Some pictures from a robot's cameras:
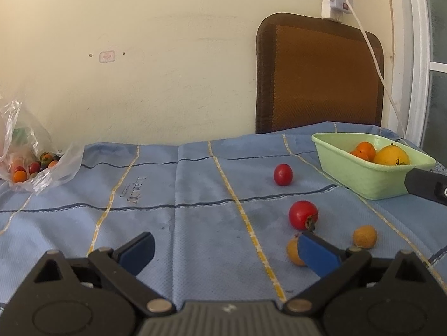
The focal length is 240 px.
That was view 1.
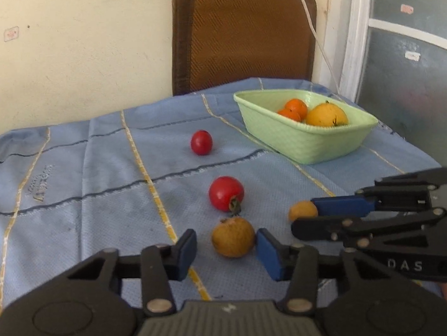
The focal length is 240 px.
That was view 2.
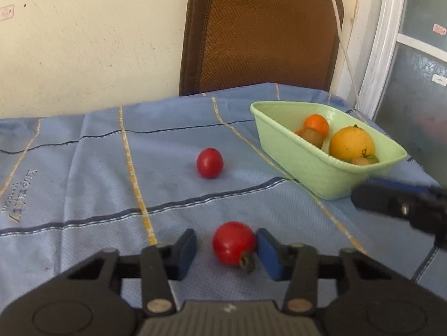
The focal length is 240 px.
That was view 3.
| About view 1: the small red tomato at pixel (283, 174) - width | 2.7 cm. |
